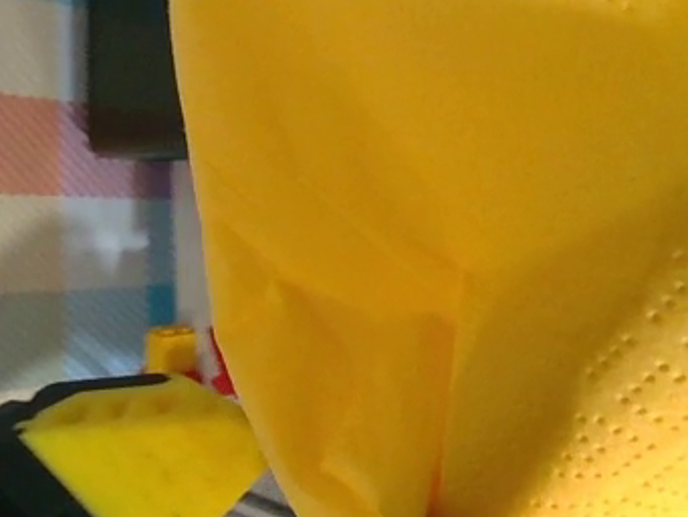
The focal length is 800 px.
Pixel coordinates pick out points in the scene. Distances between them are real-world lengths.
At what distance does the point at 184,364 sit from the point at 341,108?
0.636 meters

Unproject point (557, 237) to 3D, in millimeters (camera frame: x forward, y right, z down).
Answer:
(88, 24, -2)

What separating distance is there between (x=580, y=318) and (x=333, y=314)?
3.8 cm

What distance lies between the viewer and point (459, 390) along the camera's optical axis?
94 millimetres

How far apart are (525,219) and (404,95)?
21mm

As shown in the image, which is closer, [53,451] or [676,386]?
[676,386]

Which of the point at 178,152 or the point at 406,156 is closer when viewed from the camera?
the point at 406,156

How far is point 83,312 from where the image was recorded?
769mm

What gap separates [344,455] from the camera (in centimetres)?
10.9

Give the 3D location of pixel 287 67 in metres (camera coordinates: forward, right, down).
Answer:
(0.106, -0.007, -0.025)

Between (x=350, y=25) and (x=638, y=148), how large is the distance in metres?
0.038

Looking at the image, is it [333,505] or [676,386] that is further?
[333,505]

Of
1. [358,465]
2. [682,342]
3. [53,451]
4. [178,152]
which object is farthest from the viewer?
[178,152]

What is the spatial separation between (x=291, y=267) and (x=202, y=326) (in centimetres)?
62.4

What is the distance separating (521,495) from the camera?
0.091 meters

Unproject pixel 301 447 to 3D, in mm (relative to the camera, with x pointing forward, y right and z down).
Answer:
(115, -6, 27)

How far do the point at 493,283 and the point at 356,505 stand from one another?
3.8 cm

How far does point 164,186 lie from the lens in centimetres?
82.4

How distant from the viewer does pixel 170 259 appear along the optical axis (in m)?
0.831

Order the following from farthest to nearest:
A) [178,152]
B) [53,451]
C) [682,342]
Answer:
[178,152]
[53,451]
[682,342]

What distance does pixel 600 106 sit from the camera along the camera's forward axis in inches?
3.28

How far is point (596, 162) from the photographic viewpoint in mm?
85

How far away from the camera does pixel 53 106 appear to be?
747 millimetres
